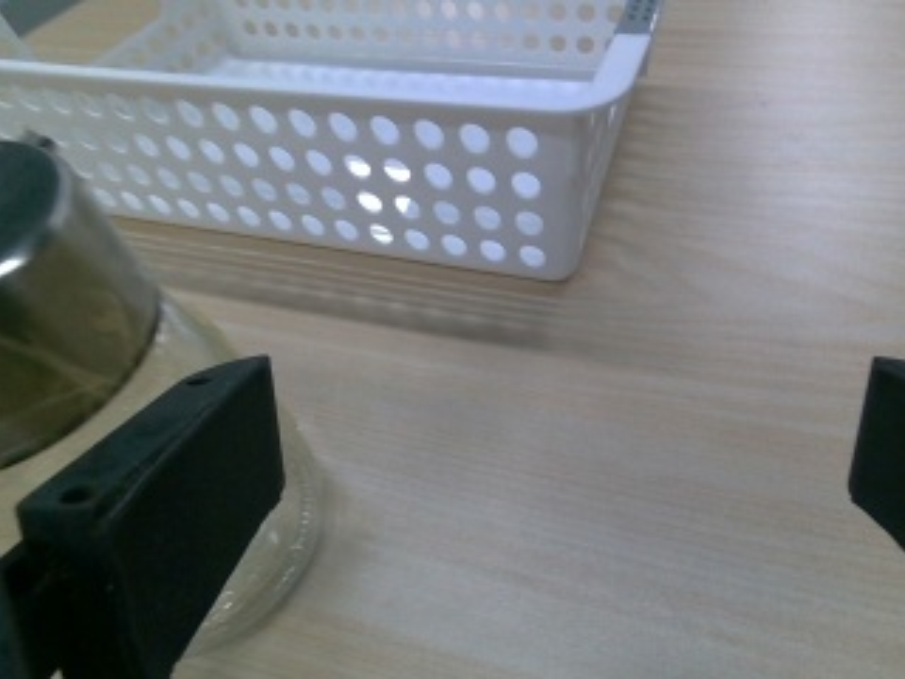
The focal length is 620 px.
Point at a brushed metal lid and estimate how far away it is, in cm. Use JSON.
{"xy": [32, 289], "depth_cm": 8.5}
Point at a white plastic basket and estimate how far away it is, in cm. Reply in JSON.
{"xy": [394, 128], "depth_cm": 17.9}
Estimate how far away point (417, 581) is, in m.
0.16
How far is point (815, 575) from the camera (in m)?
0.15
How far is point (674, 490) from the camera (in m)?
0.17
